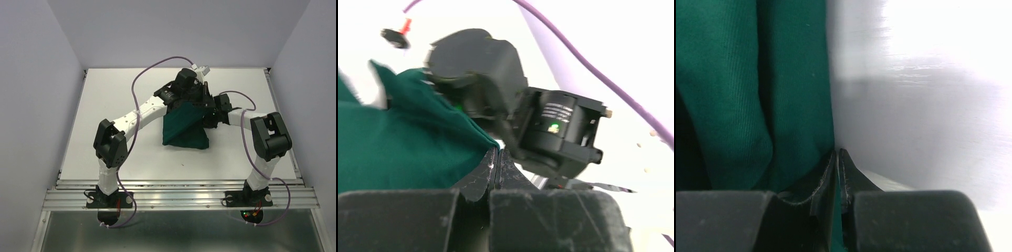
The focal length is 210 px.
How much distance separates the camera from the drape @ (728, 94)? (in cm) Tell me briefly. Approximately 10.5 centimeters.
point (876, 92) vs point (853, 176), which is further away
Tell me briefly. It would be point (876, 92).
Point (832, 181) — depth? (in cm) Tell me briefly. That's 8.8 centimeters.
